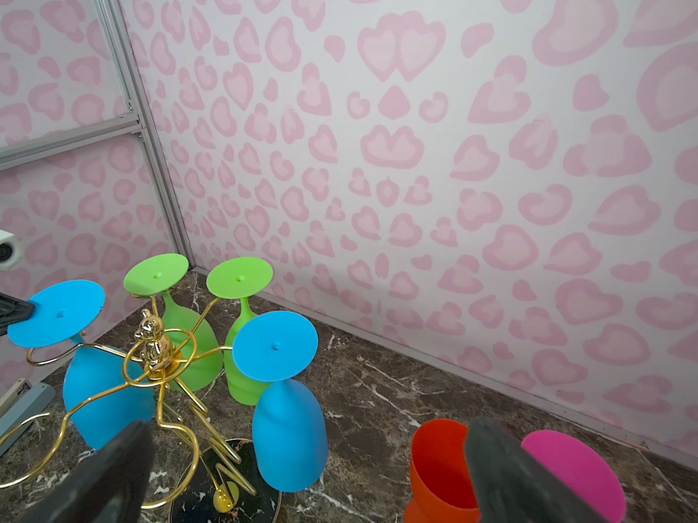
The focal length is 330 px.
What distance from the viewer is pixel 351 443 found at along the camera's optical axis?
53.0 cm

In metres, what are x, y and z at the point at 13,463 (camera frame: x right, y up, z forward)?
(-0.551, -0.311, 0.471)

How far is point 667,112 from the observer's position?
38.8cm

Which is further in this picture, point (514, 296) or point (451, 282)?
point (451, 282)

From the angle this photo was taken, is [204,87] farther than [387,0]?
Yes

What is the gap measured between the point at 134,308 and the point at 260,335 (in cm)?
72.8

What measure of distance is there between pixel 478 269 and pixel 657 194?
21.8 centimetres

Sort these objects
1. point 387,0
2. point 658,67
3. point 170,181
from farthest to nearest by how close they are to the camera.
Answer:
point 170,181
point 387,0
point 658,67

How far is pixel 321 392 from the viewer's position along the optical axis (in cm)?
59.8

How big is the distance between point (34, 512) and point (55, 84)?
2.657ft

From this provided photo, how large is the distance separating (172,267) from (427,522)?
1.349 feet

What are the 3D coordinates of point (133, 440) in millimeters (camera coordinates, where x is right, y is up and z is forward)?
(-52, -40, 73)

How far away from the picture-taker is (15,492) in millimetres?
441

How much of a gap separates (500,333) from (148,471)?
0.608 m

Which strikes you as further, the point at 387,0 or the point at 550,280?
the point at 550,280

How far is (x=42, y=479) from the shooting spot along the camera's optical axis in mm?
458

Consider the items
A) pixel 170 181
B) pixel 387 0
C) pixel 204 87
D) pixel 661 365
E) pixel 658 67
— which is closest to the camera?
pixel 658 67

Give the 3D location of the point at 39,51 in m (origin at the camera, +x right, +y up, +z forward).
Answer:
(-0.575, 0.366, 0.523)

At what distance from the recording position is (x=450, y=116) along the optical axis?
47.3 cm

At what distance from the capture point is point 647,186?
426 millimetres

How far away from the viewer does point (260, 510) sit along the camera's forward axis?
43.5 centimetres

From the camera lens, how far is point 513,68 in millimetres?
421

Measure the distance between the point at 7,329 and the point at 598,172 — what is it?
0.643 m
